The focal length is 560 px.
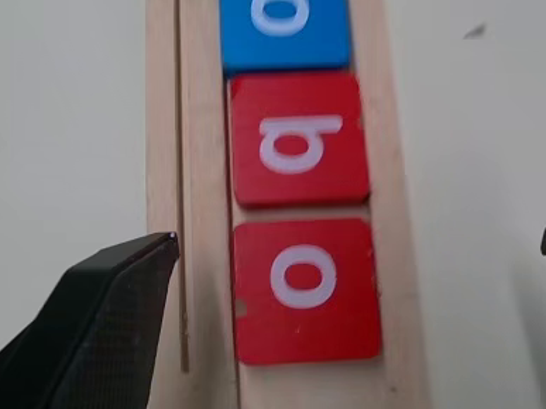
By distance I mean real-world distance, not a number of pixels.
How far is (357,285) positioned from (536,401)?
5.3 centimetres

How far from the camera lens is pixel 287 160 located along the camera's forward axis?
0.12 metres

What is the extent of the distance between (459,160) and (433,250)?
0.02 meters

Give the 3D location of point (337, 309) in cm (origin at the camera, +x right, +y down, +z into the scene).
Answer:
(1.4, 2.2, 11.8)

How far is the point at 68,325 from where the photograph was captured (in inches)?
2.68

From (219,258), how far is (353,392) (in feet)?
0.14

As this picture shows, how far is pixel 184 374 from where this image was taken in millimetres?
124

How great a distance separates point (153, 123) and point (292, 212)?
4.0 cm

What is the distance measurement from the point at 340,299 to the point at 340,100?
45 mm

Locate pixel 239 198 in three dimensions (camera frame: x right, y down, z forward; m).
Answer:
(-0.007, -0.001, 0.121)

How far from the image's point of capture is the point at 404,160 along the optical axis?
137 millimetres

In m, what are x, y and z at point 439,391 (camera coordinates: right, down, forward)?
(0.039, 0.043, 0.127)

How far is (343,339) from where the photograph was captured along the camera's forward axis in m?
0.12

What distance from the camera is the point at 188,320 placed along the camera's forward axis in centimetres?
12.6

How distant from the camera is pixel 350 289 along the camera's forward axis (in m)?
0.12

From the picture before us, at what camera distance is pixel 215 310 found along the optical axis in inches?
4.96

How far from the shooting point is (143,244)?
0.312ft
